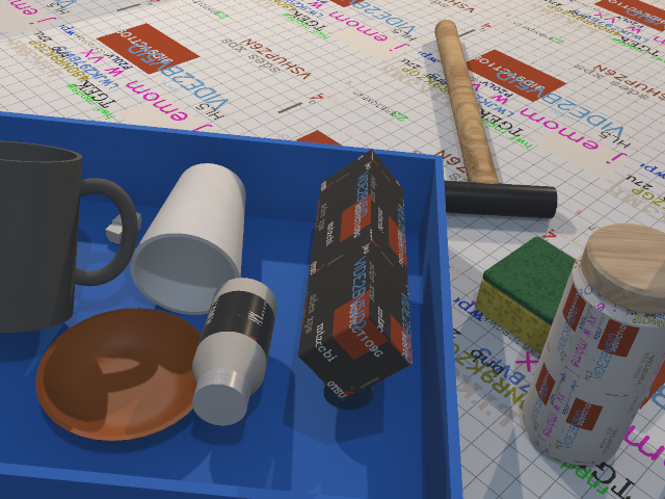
Query: For this image, determine the depth of the box near (x=357, y=281).
Result: 0.417 m from the camera.
Query: what depth is the bottle near (x=233, y=349) at
Result: 0.445 m from the camera.
Query: How far into the scene is the cup near (x=189, y=262), counting from the camera?
Result: It's 0.574 m away.
